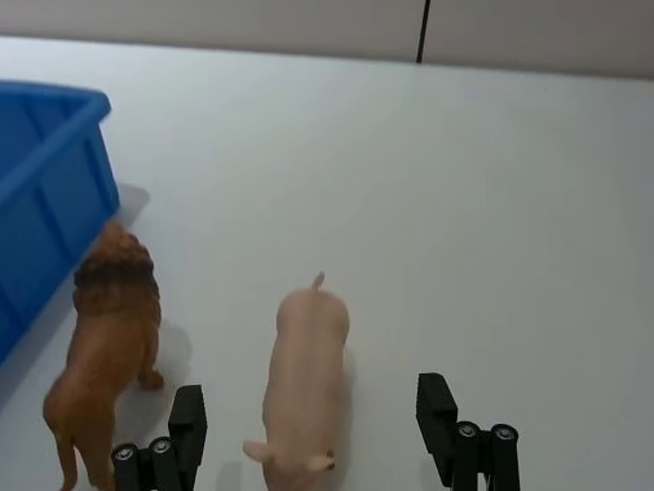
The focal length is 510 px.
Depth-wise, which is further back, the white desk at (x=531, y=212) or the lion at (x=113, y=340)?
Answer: white desk
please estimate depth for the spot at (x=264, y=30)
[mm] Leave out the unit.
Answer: 489
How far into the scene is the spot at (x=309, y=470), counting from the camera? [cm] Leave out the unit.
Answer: 16.9
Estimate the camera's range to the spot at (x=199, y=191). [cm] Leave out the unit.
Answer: 33.5
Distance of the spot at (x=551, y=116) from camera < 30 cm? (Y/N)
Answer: N
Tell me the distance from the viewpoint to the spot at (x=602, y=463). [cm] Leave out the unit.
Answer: 21.0
